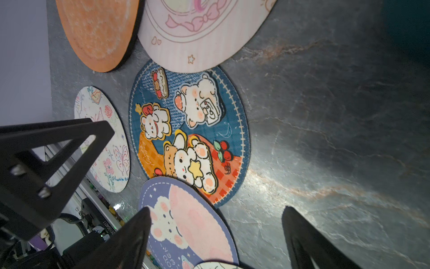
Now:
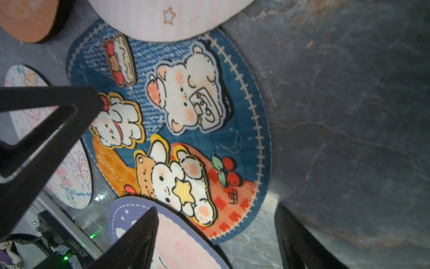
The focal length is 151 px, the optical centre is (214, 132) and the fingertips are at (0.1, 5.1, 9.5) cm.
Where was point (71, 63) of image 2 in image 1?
[136, 86]
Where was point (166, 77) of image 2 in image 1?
[186, 93]
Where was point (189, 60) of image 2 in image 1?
[200, 82]
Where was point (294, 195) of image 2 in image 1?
[266, 166]
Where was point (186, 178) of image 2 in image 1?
[197, 159]
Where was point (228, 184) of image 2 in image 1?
[224, 160]
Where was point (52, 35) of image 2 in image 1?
[117, 68]
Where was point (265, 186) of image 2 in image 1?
[246, 158]
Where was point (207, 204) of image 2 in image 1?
[211, 176]
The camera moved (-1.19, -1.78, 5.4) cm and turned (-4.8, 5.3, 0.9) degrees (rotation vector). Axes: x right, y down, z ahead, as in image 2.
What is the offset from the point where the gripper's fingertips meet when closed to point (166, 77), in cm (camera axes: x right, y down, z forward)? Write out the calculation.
Match in image 1: (186, 93)
Lens distortion: small
With the camera's turn undone = (186, 93) rotated by (4.8, -5.3, -0.9) degrees = (170, 79)
Shift in x = 170 - 166 = 4 px, too small to triangulate
Estimated depth ≈ 9.5 cm
Right of the camera ≈ -3.1 cm
Down from the camera ≈ -3.2 cm
From the fingertips = (right, down, depth) - fingertips = (-3.1, -3.2, 9.5) - (0.1, 5.1, 9.5) = (-3.2, -8.3, 0.0) cm
Is that point where the fingertips would close? no
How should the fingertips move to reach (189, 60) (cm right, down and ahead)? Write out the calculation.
Match in image 1: (200, 82)
Lens distortion: small
With the camera's turn undone = (200, 82) rotated by (4.8, -5.3, -0.9) degrees = (184, 67)
Shift in y = 67 - 60 = 7 px, too small to triangulate
Estimated depth ≈ 8.6 cm
Right of the camera ≈ -1.4 cm
Down from the camera ≈ -3.8 cm
From the fingertips = (right, down, depth) - fingertips = (-1.4, -3.8, 8.6) - (0.1, 5.1, 9.5) = (-1.5, -8.9, -0.9) cm
Is that point where the fingertips would close? no
